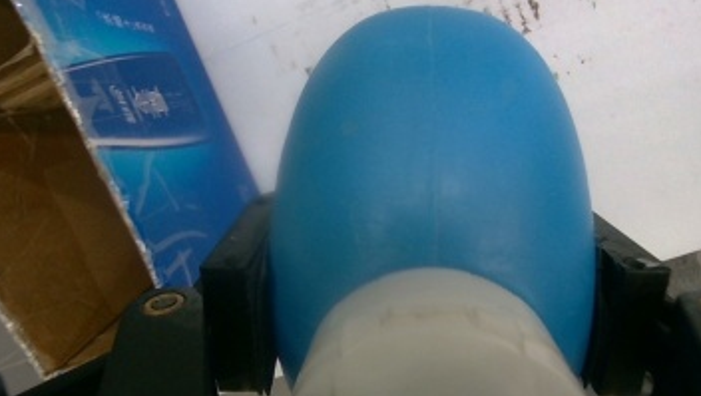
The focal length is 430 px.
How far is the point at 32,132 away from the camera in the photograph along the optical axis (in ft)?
0.961

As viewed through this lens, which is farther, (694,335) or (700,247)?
(700,247)

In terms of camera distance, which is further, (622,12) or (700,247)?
(700,247)

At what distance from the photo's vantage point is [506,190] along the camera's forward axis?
7.2 centimetres

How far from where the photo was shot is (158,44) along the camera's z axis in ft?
0.967

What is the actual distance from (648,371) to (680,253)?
0.365 meters

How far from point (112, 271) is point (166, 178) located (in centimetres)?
11.0

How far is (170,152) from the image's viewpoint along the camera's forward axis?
0.874 feet

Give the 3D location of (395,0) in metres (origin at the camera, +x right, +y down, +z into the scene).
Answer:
(0.035, -0.152, 0.328)

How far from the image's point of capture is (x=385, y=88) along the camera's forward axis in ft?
0.251

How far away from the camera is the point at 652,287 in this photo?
0.240 feet

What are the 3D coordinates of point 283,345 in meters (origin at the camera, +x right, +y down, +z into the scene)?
(-0.012, 0.028, 0.082)

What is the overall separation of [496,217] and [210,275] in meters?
0.049

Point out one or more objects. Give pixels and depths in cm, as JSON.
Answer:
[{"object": "bottle", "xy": [433, 182], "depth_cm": 7.1}]

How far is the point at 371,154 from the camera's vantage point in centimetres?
7.4

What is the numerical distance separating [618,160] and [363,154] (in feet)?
1.139

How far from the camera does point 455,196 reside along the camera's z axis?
7.1cm

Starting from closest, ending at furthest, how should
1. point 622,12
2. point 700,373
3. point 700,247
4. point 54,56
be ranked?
point 700,373
point 54,56
point 622,12
point 700,247
